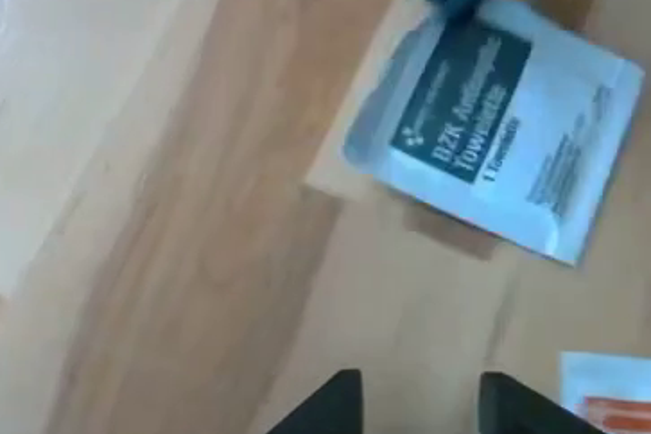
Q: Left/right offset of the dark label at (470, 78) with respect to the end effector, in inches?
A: right by 0.4 in
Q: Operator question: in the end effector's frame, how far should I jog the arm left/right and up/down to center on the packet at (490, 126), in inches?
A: right by 0.6 in, then up by 1.9 in
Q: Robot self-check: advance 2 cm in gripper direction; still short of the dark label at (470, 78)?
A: yes
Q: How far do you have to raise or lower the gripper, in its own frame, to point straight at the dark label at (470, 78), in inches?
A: up by 2.3 in
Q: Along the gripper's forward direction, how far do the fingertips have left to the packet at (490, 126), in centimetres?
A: about 3.6 cm
